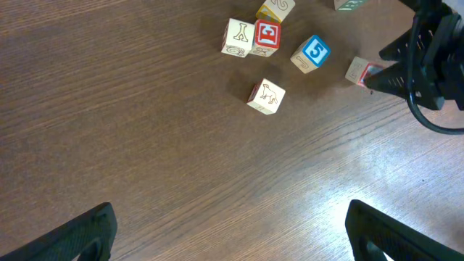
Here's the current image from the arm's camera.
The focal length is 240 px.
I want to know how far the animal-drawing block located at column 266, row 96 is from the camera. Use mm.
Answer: approx. 268 millimetres
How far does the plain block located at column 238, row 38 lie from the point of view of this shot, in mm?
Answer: approx. 262 millimetres
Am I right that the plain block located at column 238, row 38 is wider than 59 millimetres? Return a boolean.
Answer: false
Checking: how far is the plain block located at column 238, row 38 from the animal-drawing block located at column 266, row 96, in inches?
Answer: approx. 2.8 inches
